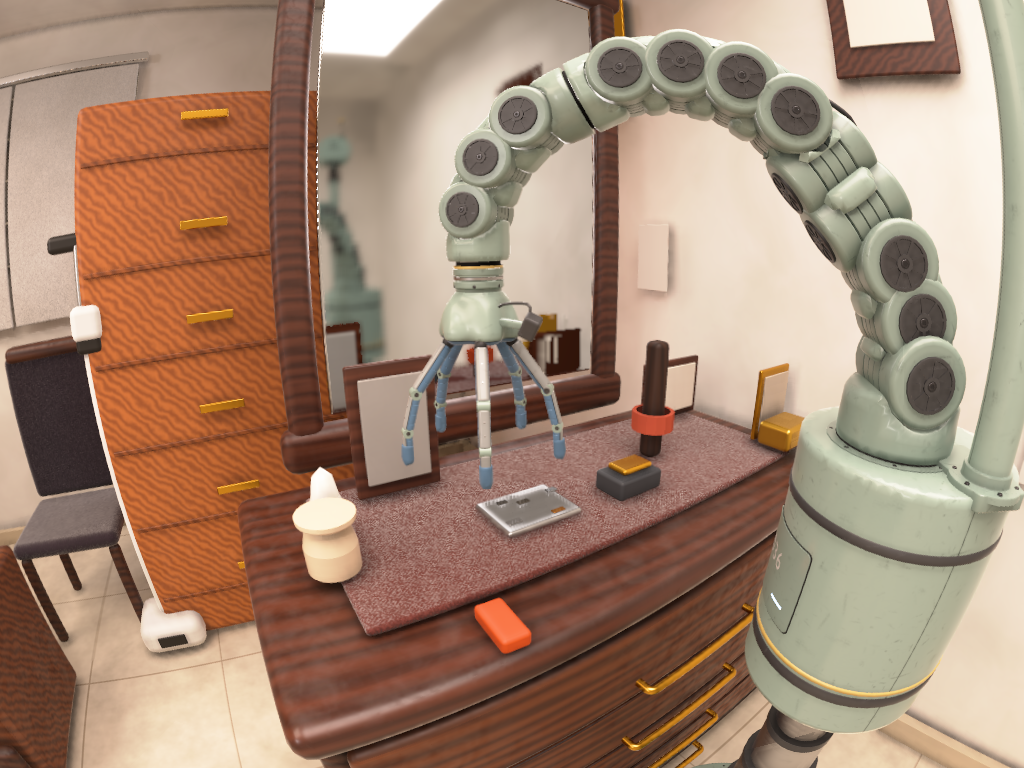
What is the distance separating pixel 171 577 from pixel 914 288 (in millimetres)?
2176

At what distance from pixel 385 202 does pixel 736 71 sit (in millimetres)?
1019

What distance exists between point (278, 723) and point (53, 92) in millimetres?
3147

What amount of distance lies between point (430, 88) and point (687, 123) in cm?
92.7

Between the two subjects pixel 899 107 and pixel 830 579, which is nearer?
pixel 830 579

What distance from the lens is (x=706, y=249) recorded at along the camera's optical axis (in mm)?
1598

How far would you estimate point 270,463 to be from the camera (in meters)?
1.634

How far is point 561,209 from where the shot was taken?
151.3 cm

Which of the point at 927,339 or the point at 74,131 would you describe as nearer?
the point at 927,339

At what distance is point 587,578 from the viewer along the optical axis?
2.714 ft

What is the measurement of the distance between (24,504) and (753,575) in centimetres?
361.2

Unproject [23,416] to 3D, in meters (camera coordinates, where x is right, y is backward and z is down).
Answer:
(-2.134, -1.429, 0.142)

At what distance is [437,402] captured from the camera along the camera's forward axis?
682mm

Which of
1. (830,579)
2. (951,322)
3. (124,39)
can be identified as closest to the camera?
(951,322)

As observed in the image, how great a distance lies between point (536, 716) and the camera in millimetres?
696

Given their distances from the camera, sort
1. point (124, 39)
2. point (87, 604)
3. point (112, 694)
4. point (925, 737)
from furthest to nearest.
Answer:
point (124, 39) → point (87, 604) → point (112, 694) → point (925, 737)

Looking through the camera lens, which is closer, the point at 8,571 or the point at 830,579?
the point at 830,579

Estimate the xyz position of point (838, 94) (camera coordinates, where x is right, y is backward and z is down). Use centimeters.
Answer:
(94.1, -105.0, -83.4)

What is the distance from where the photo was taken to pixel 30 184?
1583mm

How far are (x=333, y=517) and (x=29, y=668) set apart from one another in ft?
4.573

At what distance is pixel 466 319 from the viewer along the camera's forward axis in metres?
0.549

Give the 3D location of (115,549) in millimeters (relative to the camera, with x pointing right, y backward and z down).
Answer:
(-1527, -1421, 638)

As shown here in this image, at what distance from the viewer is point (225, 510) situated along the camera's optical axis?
5.146 ft
